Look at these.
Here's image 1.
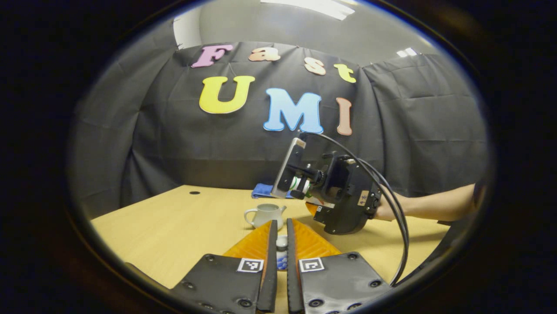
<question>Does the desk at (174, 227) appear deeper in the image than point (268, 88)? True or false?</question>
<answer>false</answer>
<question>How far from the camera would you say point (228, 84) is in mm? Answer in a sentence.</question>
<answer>The camera is separated from point (228, 84) by 757 mm.</answer>
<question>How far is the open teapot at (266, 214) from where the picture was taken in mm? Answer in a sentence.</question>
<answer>The open teapot at (266, 214) appears at a camera distance of 330 mm.</answer>
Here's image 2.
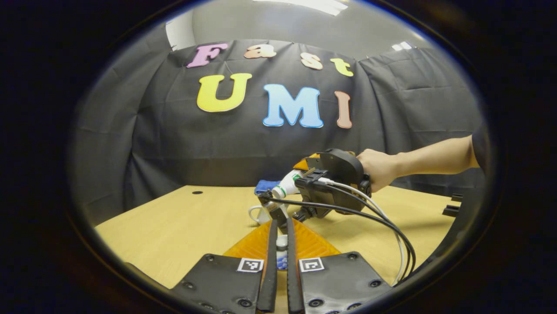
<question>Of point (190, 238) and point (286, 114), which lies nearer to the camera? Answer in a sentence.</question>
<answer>Comparing point (190, 238) with point (286, 114), the nearer to the camera is point (190, 238).</answer>
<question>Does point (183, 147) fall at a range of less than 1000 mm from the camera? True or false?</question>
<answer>true</answer>
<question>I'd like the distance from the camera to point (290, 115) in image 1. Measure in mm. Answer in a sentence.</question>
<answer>Point (290, 115) in image 1 lies at roughly 808 mm from the camera.</answer>
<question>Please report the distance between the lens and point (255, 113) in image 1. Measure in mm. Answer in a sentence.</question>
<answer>The distance from the camera to point (255, 113) in image 1 is 771 mm.</answer>
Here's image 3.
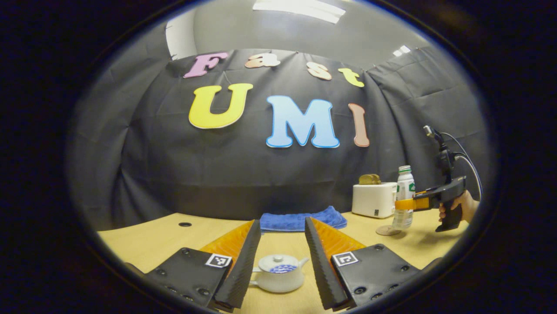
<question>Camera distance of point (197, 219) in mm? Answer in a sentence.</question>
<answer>From the lens, point (197, 219) is about 537 mm away.</answer>
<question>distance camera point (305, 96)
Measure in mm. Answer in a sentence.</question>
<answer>Measured from the camera, point (305, 96) is 740 mm away.</answer>
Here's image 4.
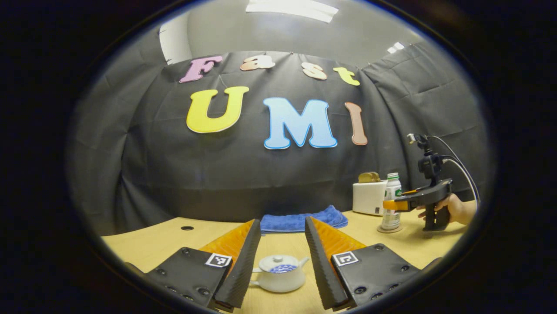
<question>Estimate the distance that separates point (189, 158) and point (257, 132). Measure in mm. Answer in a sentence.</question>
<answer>The Euclidean distance from point (189, 158) to point (257, 132) measures 368 mm.</answer>
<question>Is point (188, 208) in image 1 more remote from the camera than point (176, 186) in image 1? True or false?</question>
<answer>false</answer>
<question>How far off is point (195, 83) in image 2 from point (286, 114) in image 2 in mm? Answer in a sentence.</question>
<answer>Measured in 3D, the distance from point (286, 114) in image 2 to point (195, 83) in image 2 is 696 mm.</answer>
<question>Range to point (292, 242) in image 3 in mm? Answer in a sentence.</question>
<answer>Point (292, 242) in image 3 has a depth from the camera of 380 mm.</answer>
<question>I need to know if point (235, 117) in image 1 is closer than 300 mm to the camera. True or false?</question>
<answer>false</answer>
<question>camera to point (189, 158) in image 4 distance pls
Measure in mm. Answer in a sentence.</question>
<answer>The z-distance from the camera to point (189, 158) in image 4 is 576 mm.</answer>
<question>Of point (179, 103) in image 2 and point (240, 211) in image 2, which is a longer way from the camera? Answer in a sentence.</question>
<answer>When point (179, 103) in image 2 and point (240, 211) in image 2 are compared by camera distance, the farther is point (179, 103) in image 2.</answer>
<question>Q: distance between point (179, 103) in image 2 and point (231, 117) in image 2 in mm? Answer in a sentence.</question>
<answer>The segment joining point (179, 103) in image 2 and point (231, 117) in image 2 has a length of 400 mm.</answer>
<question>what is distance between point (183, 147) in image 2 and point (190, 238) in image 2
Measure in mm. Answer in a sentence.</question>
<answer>Measured in 3D, the distance from point (183, 147) in image 2 to point (190, 238) in image 2 is 639 mm.</answer>
